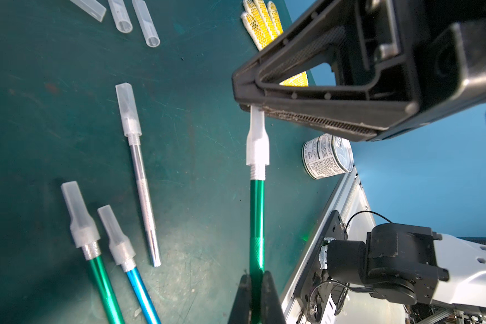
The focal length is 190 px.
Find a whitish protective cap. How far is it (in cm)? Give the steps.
Pixel: (85, 235)
Opposite edges: (65, 182), (88, 243)
Apparent size = sqrt((88 - 65)**2 + (243 - 182)**2) = 65 px
Real size ~ 4.0 cm
Distance = focal length * real size / apparent size = 190 * 4.0 / 65 = 11.7 cm
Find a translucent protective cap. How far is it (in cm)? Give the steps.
Pixel: (124, 91)
Opposite edges: (122, 83), (133, 134)
Apparent size = sqrt((133 - 122)**2 + (134 - 83)**2) = 52 px
Real size ~ 4.0 cm
Distance = focal length * real size / apparent size = 190 * 4.0 / 52 = 14.6 cm
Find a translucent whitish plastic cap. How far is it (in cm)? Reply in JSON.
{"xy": [139, 4], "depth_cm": 17.4}
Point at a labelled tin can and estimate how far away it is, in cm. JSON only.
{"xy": [327, 153], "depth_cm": 29.6}
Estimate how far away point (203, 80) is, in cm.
21.2
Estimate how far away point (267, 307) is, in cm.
7.0
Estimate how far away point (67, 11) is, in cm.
13.9
